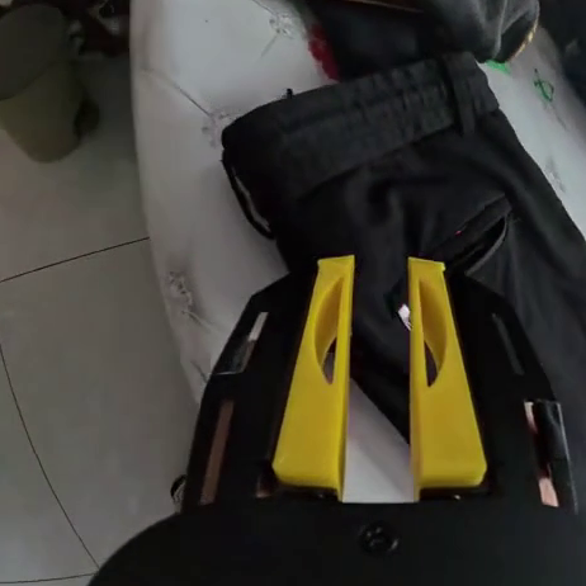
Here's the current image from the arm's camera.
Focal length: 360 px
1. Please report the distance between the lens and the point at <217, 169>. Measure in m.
approximately 0.267 m
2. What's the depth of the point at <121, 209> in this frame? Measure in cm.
approximately 112.0 cm
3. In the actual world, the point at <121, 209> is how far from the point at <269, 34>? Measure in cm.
approximately 99.5 cm
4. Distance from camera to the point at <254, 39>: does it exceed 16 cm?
yes
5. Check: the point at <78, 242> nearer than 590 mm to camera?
no
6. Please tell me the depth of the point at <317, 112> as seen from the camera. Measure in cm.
approximately 20.9 cm
